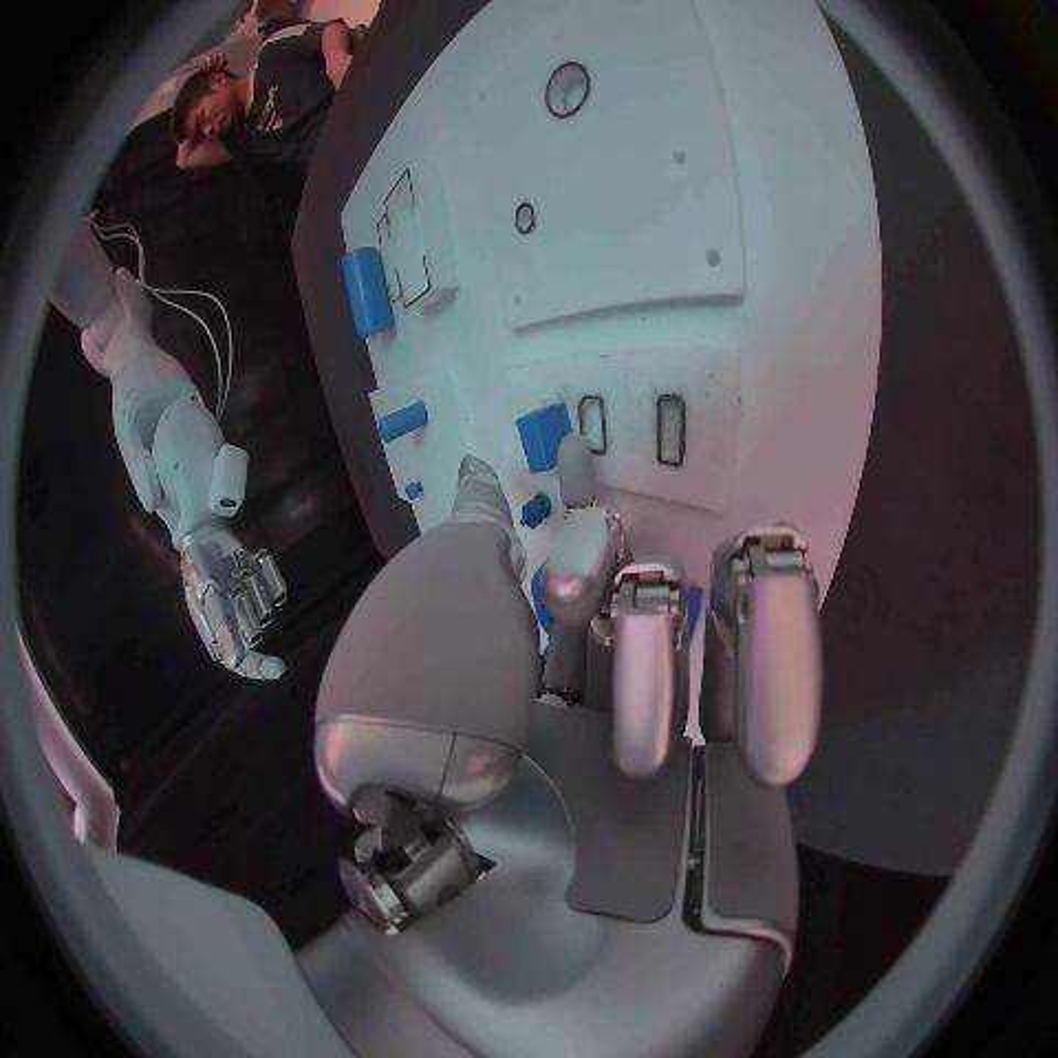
What's the camera's distance to the long blue cylinder at pixel (x=413, y=417)?
Answer: Approx. 22.0 centimeters.
Exceeds 1 centimeter in width: the small blue block at pixel (x=541, y=430)? Yes or no?
Answer: Yes.
Could you estimate how far the small blue block at pixel (x=541, y=430) is from the camera?
Answer: Approx. 13.2 centimeters.
Next, the distance between the small blue block at pixel (x=541, y=430) and the long blue cylinder at pixel (x=413, y=417).
Answer: Approx. 13.6 centimeters.
